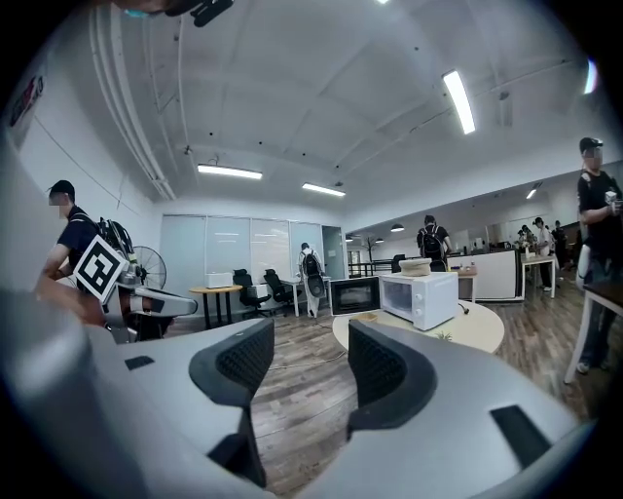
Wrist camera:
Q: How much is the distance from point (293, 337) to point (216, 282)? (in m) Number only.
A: 1.70
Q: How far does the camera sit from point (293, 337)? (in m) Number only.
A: 2.08
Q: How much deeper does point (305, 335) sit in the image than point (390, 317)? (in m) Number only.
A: 1.31
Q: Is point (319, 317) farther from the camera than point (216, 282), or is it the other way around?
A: point (319, 317)
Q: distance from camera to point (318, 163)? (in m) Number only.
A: 3.73
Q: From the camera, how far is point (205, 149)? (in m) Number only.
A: 2.54
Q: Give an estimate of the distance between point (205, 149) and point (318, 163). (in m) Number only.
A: 2.84
